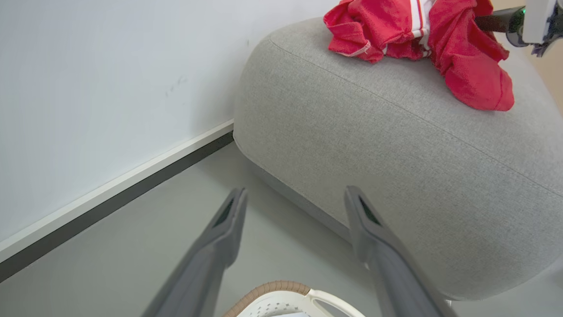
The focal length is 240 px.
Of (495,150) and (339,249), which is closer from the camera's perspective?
(495,150)

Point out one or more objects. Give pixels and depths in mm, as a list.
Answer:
- seat (394, 145): 309 mm
- crumpled red garment (367, 22): 318 mm
- dark baseboard (104, 210): 443 mm

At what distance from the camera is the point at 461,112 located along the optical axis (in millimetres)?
295

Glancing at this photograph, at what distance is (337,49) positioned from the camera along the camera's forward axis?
13.63 inches

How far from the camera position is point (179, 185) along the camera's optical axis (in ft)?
1.77

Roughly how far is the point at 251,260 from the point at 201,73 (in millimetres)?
379

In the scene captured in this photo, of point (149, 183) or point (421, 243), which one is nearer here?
point (421, 243)

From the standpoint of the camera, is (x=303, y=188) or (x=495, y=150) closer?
(x=495, y=150)

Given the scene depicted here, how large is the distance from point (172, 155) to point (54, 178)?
0.20m

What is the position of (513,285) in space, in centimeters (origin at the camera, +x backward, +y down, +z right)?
(-29.1, 17.5, 32.3)

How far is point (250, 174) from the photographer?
0.60 m

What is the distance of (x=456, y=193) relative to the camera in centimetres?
28.3

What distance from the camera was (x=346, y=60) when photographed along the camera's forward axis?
0.35m

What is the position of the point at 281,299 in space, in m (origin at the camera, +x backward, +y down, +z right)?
(-0.290, 0.180, -0.001)

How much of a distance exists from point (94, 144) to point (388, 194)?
0.46m

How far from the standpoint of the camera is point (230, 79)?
1.845 feet

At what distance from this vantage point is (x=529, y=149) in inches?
10.65

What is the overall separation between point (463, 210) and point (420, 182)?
0.06 meters
